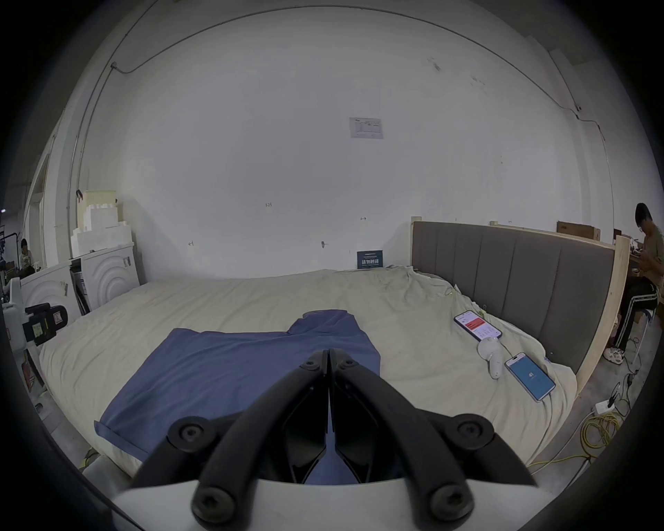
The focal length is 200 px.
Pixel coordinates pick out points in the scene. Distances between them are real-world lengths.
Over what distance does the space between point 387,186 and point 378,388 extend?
1322mm

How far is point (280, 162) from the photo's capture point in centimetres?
113.2

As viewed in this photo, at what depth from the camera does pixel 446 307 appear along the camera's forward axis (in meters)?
0.623

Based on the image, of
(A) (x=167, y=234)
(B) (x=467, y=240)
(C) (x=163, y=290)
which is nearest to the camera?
(B) (x=467, y=240)

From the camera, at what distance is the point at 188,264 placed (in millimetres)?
1237

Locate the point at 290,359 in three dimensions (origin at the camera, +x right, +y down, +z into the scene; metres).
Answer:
(-0.103, 0.231, 0.443)

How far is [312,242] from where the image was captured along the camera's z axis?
1263 mm

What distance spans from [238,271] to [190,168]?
86.4 cm

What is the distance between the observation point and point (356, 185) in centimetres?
119.6

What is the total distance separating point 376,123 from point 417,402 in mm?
1479

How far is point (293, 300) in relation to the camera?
80.8 cm

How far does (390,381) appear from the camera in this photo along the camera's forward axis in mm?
365

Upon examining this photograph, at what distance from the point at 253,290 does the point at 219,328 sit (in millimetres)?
381

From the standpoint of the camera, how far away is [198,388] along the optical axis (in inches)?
12.62

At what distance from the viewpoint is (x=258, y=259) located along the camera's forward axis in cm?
126.3

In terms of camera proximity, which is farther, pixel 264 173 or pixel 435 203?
pixel 435 203

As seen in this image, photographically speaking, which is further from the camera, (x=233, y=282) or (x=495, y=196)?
(x=495, y=196)

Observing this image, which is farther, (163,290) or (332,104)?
(332,104)

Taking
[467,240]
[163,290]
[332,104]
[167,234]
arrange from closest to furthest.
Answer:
[467,240]
[163,290]
[332,104]
[167,234]

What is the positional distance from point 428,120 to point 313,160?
934 millimetres

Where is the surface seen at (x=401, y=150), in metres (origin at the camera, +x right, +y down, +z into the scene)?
(0.474, -0.790, 1.150)

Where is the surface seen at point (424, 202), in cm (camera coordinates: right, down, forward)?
(64.9, -44.4, 123.9)

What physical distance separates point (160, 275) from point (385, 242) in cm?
181.6
